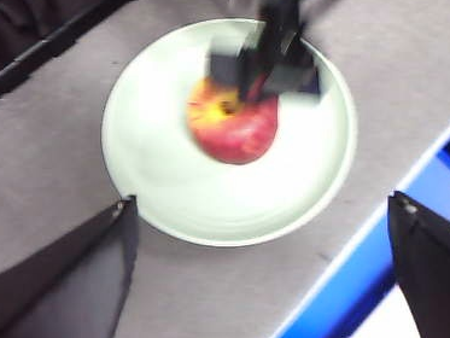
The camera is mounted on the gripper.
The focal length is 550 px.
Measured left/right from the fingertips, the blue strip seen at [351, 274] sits 66 mm right.
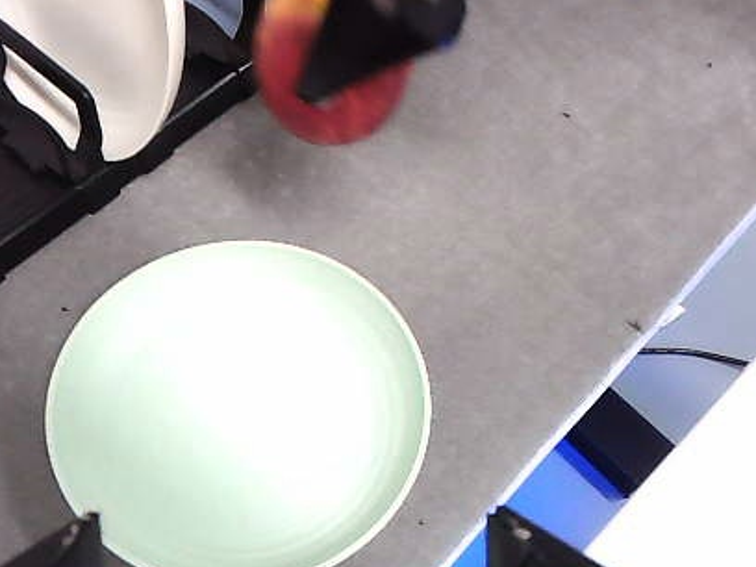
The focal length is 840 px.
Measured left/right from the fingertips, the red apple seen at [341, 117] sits 25 mm right.
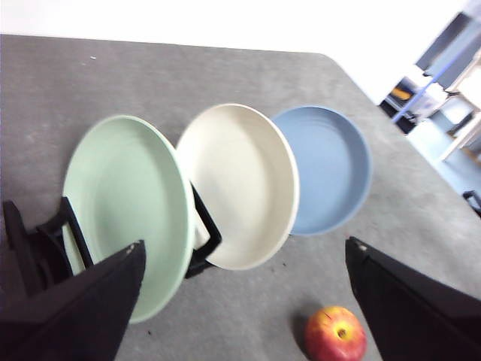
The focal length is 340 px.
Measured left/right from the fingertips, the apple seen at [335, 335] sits 107 mm right.
